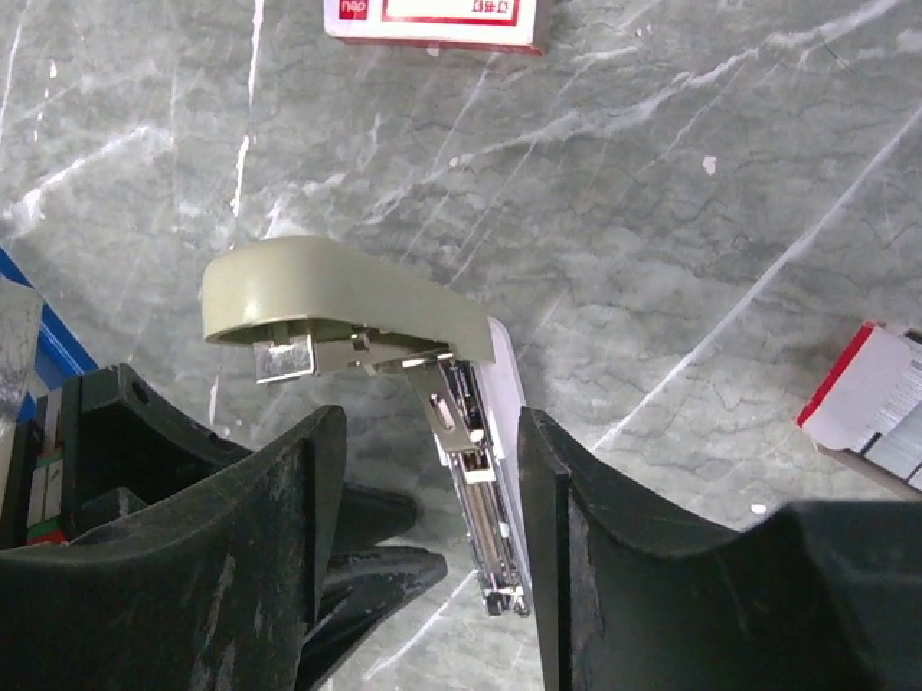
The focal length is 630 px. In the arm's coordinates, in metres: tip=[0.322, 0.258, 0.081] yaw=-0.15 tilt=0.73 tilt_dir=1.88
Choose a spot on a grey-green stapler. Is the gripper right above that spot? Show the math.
Grey-green stapler: pixel (330, 295)
Going straight down, the gripper lands at: (499, 367)
Error right in the image ~ -0.004 m
Error up in the image ~ 0.035 m
Image right, in the arm's axes = (cos(yaw), sin(yaw)) = (cos(-0.15), sin(-0.15)) = (0.989, -0.149)
Image up, in the arm's axes = (-sin(yaw), cos(yaw)) = (0.149, 0.989)
Move = error right * image right + error up * image up = -0.004 * (0.989, -0.149) + 0.035 * (0.149, 0.989) = (0.001, 0.035) m
New position = tip + move = (0.322, 0.258) + (0.001, 0.035) = (0.323, 0.293) m
Distance to move = sqrt(0.001**2 + 0.035**2) = 0.035 m
Lined up (within 0.02 m)? 0.035 >= 0.02, so no
